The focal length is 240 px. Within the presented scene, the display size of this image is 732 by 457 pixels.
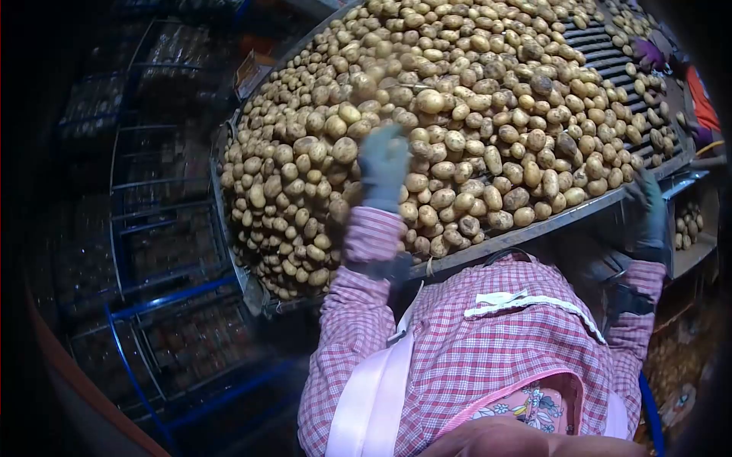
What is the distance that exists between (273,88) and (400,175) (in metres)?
0.750

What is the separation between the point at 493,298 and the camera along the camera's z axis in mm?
253

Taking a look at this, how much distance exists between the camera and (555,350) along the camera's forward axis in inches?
6.30

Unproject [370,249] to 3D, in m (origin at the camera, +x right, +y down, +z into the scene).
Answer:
(-0.014, 0.012, 0.383)

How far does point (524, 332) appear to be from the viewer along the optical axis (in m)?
0.174

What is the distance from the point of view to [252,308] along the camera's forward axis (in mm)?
1040

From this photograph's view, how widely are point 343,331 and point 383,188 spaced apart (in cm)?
24.1

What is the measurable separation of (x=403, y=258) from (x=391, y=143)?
20.7cm

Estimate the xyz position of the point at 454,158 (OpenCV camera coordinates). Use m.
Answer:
(0.180, -0.201, 0.515)

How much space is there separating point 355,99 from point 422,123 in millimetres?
183

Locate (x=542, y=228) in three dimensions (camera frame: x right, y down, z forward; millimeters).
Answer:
(371, -32, 439)

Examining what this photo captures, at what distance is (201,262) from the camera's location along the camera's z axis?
381.9 centimetres

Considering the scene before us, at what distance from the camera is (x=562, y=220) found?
416 millimetres

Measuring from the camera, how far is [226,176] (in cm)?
58.7

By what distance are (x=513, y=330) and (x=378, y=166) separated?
0.323 m

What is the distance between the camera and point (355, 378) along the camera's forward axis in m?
0.194

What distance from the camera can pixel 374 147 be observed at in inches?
15.31
